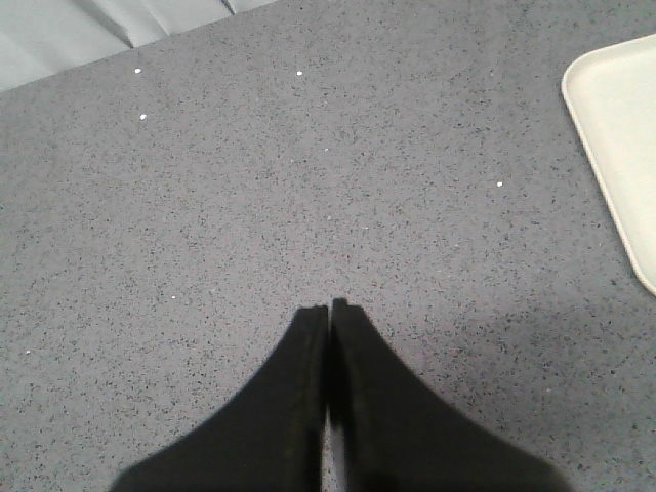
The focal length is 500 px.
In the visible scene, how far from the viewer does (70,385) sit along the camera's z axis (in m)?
0.446

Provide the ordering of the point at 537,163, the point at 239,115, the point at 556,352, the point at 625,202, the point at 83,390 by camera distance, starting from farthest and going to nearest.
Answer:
the point at 239,115 > the point at 83,390 > the point at 537,163 > the point at 625,202 > the point at 556,352

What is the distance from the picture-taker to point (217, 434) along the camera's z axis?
0.069 m

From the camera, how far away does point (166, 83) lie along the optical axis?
58.5 centimetres

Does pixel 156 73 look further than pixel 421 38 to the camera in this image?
Yes

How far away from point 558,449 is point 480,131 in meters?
0.248

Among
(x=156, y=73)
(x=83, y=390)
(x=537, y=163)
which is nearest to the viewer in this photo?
(x=537, y=163)

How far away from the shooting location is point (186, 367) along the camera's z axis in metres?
0.419

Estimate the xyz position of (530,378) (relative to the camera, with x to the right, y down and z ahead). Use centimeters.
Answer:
(13.4, 10.3, 33.7)

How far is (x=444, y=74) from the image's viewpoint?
0.470 metres

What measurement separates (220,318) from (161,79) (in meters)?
0.315

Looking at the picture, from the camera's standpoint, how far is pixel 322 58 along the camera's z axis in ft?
1.728

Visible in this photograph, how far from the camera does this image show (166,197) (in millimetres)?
509

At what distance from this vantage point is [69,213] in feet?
1.774

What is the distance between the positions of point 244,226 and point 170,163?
0.127 m

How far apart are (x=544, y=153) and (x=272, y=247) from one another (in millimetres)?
239

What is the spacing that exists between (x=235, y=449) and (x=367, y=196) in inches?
14.90

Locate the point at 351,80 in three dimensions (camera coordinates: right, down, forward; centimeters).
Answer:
(2.2, -14.2, 50.2)

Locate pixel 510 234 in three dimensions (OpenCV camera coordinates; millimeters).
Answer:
(139, 8, 384)

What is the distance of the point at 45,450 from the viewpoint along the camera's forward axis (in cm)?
42.5

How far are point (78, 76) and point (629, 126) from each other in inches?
24.21

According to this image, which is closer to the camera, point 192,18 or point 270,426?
point 270,426

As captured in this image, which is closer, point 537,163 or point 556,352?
point 556,352
